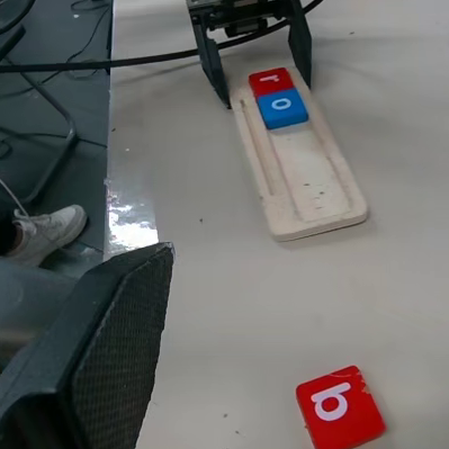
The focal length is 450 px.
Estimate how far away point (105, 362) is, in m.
0.065
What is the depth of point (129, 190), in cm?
29.9
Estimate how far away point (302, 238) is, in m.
0.260
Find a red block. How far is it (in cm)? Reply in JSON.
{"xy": [339, 409], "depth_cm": 18.2}
